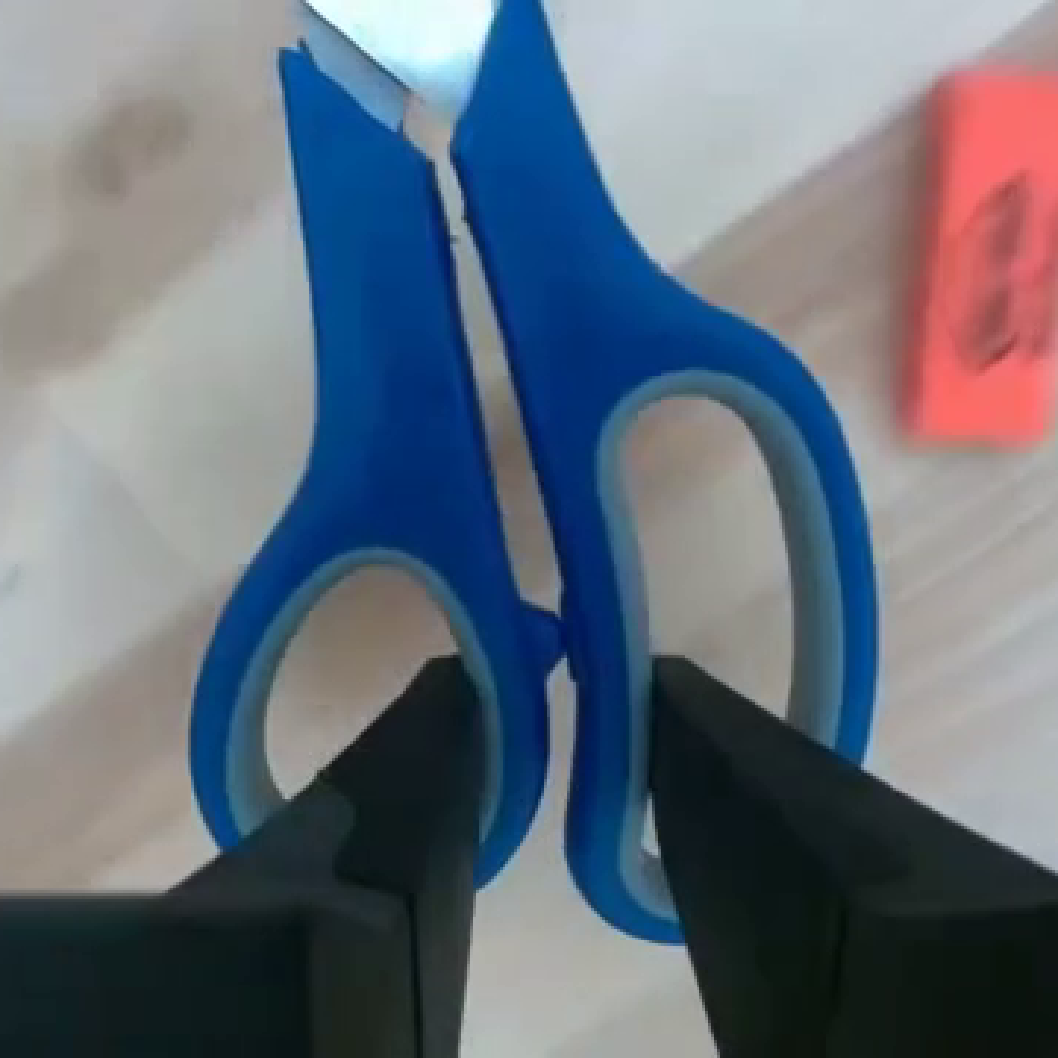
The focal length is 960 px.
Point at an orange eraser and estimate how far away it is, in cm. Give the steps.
Pixel: (1012, 119)
Edges: (989, 441), (1020, 72)
Size in the image = √((1020 - 989)² + (441 - 72)²) = 370 px
True size ≈ 5.2 cm
Distance from the camera = focal length · true size / size in the image = 960 · 5.2 / 370 = 13.5 cm
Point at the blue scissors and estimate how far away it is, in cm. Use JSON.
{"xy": [621, 342], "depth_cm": 9.3}
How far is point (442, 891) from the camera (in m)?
0.07
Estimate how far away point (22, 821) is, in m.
0.14
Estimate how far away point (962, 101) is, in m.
0.13
